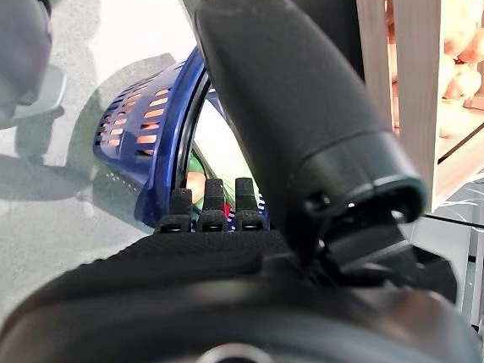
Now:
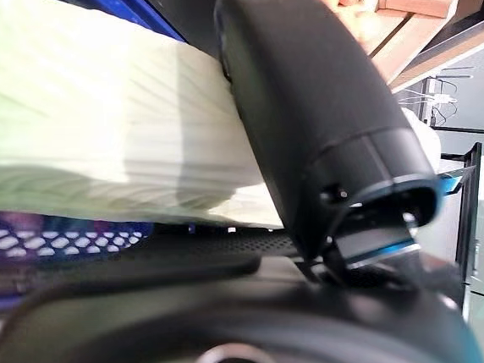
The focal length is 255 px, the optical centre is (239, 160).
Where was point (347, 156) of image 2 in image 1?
moved
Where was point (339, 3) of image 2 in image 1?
[443, 97]
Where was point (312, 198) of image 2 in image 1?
on the gripper
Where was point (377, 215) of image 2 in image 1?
on the gripper
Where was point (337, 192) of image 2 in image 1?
on the gripper
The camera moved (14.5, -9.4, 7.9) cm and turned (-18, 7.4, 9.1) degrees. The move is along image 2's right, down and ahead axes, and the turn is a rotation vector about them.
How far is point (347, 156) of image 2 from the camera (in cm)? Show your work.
In image 1: it moved, so can't triangulate
Estimated depth ≈ 5.1 cm
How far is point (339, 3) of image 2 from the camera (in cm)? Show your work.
In image 1: (443, 97)
Lens distortion: small
Corrected for the turn = (443, 97) rotated by (18, -7.4, -9.1) degrees = (401, -20)
Parallax in x = 401 - 339 = 62 px
Pixels from centre = 401 - 239 = 162 px
Depth = (focal length × move right - pixels from centre × move ahead) / parallax = (255 × 14.5 - 162 × 7.9) / 62 = (3697.5 - 1279.8) / 62 = 2417.7 / 62 = 39.0 cm
